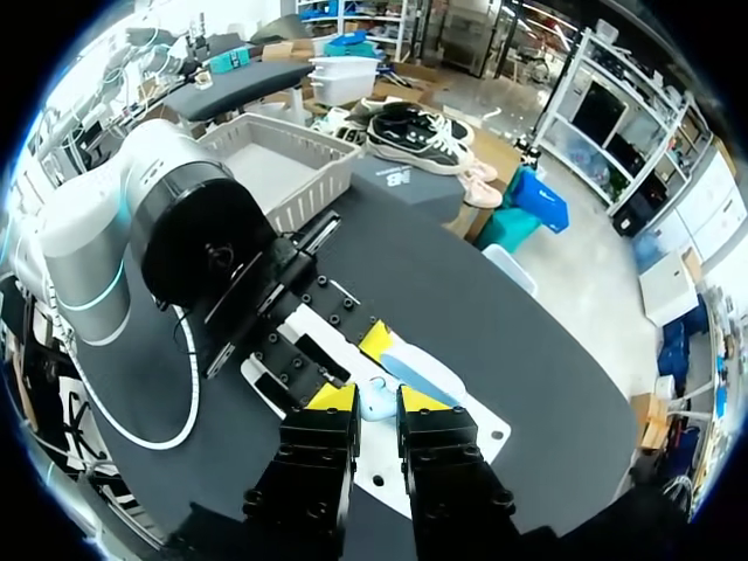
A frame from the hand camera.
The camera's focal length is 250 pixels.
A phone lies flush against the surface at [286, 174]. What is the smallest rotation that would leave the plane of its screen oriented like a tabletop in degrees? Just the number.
1
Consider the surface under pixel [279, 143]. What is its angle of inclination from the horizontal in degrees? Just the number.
82
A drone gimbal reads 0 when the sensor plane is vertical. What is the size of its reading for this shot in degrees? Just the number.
62
